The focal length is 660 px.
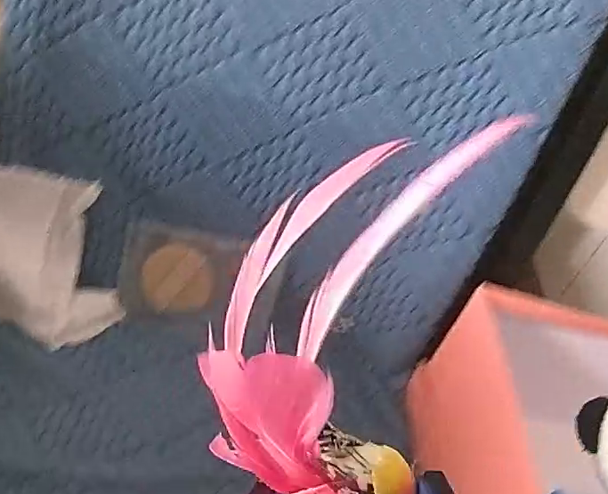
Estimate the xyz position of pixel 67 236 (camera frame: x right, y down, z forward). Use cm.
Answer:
(-16.5, -1.1, 45.0)

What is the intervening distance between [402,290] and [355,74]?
166 millimetres

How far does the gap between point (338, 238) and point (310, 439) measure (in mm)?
338

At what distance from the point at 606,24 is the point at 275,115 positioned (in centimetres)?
21.5

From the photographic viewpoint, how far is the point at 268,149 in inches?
17.20

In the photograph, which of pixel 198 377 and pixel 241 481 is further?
pixel 198 377

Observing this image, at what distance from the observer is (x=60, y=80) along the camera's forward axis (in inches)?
15.90

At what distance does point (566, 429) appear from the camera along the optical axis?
54.9cm

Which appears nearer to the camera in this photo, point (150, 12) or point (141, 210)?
point (150, 12)

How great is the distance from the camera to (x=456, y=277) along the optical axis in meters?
0.47

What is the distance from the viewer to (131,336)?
474mm

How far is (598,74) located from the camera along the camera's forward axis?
390 mm

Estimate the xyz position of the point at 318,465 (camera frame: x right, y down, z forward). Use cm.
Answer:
(0.3, 4.5, 13.3)

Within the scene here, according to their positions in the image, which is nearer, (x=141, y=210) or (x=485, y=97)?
(x=485, y=97)

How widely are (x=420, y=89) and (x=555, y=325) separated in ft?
0.68

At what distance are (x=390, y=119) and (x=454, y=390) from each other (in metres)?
0.19

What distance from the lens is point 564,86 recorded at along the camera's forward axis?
1.282ft

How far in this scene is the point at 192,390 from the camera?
459 millimetres

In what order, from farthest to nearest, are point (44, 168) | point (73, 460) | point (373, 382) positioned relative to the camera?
1. point (373, 382)
2. point (44, 168)
3. point (73, 460)

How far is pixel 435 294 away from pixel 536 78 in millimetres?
173

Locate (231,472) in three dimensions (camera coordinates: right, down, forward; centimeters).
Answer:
(-4.9, 14.4, 41.5)

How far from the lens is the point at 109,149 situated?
0.44 meters

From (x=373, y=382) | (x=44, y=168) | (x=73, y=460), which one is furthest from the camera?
(x=373, y=382)
